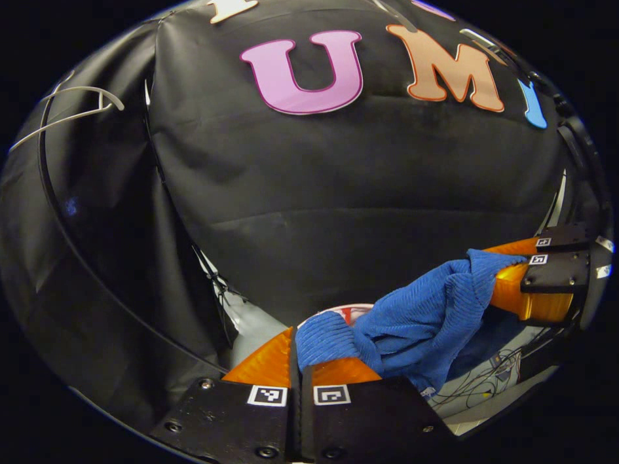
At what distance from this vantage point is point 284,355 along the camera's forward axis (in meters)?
0.098

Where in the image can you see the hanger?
[82,114]

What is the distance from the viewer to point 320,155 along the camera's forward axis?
0.480 metres

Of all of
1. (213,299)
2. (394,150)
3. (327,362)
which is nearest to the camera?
(327,362)

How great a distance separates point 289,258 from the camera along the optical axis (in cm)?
58.4

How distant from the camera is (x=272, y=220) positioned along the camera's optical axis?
54.3 centimetres

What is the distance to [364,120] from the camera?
42.9 cm

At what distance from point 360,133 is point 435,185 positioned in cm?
24.4

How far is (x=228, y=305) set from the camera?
0.874 m

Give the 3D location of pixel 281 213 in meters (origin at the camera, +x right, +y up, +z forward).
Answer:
(-0.073, 0.054, 0.535)

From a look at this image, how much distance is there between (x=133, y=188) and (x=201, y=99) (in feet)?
1.098

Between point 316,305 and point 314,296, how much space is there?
45 millimetres

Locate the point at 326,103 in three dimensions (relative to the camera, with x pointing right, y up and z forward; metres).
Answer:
(0.045, 0.358, 0.423)

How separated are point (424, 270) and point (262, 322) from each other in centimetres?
70.5

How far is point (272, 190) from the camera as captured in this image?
0.520 meters

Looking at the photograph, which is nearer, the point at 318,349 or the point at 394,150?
the point at 318,349

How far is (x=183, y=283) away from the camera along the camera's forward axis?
546mm

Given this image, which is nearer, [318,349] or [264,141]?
[318,349]
